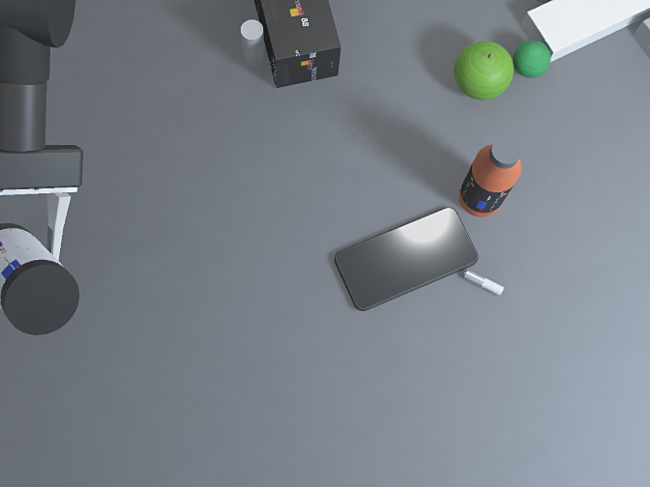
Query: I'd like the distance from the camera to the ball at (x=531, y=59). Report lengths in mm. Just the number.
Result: 1081
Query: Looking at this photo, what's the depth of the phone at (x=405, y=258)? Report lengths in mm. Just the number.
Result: 1039
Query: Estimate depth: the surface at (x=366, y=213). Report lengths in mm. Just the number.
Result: 1062
